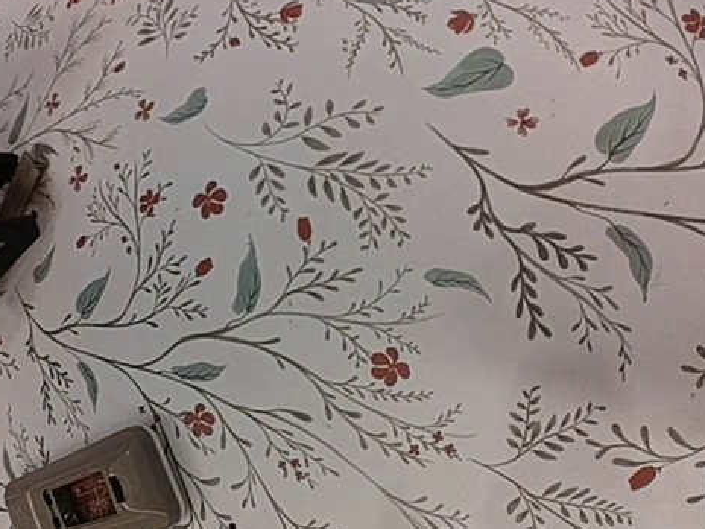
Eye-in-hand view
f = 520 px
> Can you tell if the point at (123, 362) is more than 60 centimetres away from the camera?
no
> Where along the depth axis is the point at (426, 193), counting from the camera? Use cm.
It's roughly 18.8 centimetres from the lens.
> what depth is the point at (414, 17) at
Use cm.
19.6 centimetres, roughly.
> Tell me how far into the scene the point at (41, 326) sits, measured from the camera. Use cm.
25.0 centimetres or so.
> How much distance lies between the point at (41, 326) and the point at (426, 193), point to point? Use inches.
I get 8.5 inches.
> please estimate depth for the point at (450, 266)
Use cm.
That's 18.2 centimetres.
